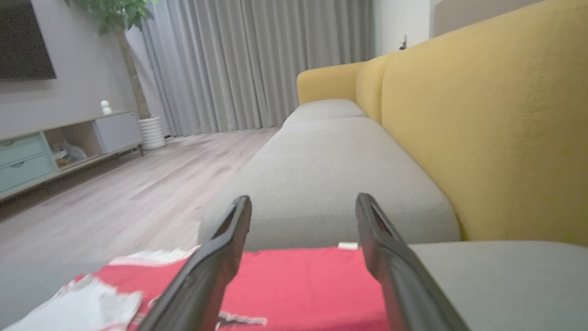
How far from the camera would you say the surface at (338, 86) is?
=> 2.61 metres.
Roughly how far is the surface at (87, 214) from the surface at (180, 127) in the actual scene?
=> 2.44 metres.
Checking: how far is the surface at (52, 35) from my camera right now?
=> 2.30 metres.
